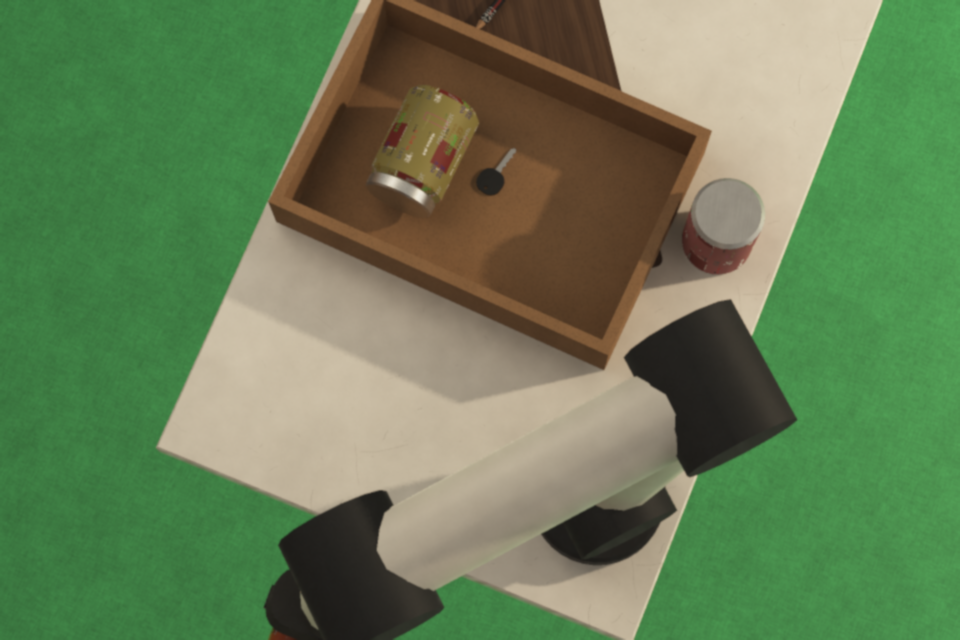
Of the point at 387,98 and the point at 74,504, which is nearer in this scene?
the point at 387,98

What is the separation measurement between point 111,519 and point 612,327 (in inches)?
44.97

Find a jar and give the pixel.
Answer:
[422, 150]

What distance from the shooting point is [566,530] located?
6.412ft

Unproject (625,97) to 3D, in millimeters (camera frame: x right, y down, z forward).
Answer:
(150, -229, 2016)

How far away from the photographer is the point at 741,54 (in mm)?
2105

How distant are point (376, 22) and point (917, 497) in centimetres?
122.3

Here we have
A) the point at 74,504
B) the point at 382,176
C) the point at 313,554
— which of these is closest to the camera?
the point at 313,554

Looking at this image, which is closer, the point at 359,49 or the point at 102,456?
the point at 359,49

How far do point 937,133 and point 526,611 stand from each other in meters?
0.954

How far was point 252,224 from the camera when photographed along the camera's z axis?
2942 mm

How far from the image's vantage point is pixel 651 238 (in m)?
1.981

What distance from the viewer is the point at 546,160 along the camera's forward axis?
207.6 cm

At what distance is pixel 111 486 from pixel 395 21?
1.048m

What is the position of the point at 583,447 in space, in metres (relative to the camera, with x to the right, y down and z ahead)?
(0.085, 0.105, 1.604)

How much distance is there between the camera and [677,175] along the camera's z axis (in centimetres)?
207.1

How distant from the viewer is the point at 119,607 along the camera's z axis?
281.3 cm

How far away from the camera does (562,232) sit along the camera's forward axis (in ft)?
6.752
